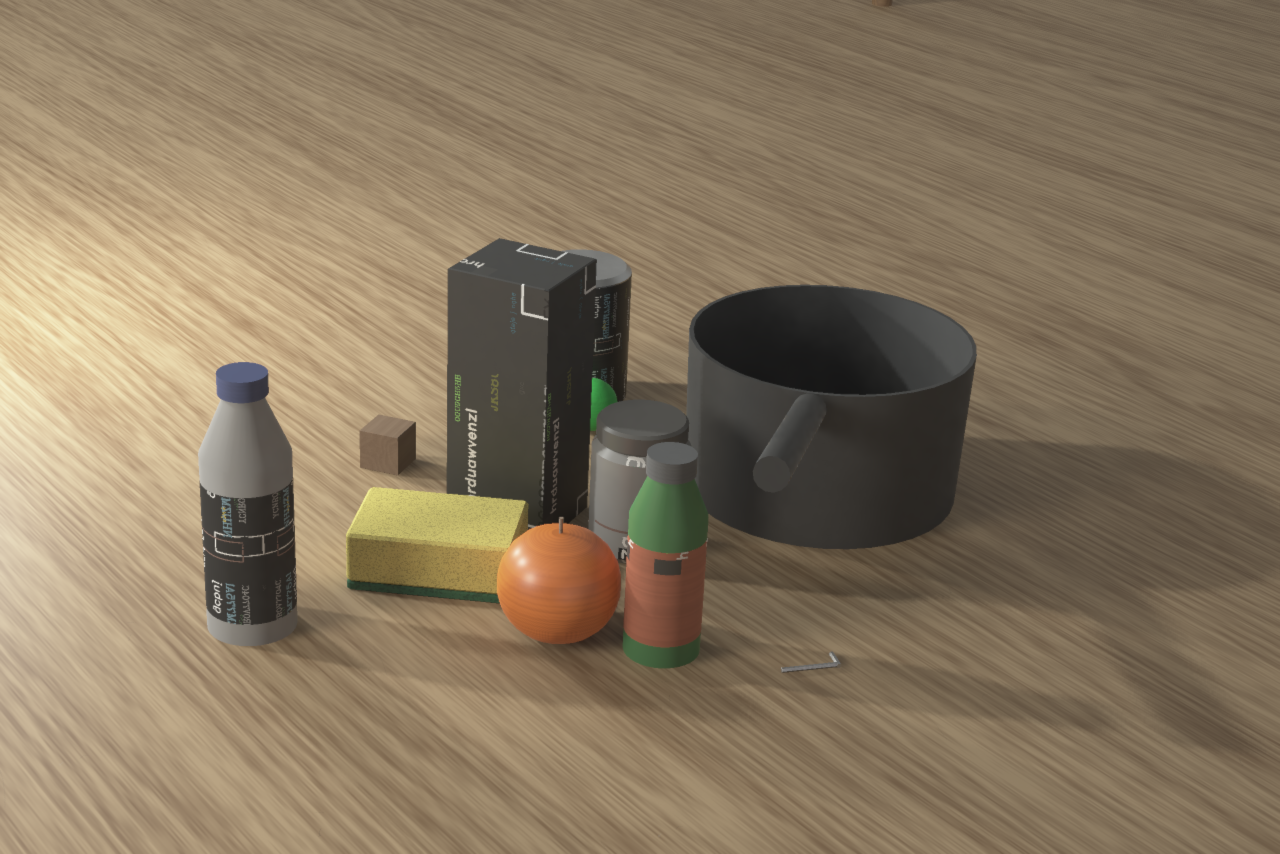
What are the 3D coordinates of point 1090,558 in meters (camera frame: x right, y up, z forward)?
(0.306, -0.089, 1.373)

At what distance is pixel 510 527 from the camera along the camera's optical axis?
4.236ft

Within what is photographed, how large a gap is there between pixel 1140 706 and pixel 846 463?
25.3 cm

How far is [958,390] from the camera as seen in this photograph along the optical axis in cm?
136.1

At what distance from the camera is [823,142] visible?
221.1 cm

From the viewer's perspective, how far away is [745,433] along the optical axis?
1.354m

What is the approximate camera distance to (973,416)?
1.575m

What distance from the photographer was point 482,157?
210.8 centimetres

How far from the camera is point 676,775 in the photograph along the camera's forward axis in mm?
1122

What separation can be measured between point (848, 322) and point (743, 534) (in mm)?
212

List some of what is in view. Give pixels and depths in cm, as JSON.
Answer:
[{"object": "box", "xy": [521, 377], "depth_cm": 130.7}, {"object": "hex key", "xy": [814, 666], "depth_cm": 122.8}]

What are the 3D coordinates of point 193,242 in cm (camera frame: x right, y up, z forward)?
(-40.7, 16.8, 184.3)

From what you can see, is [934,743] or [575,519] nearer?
[934,743]

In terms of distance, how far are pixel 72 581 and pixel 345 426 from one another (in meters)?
0.282

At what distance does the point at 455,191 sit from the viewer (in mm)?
2006

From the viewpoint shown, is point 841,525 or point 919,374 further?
point 919,374

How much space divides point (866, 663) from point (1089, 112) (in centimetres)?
129.8

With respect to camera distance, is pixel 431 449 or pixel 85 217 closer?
pixel 431 449
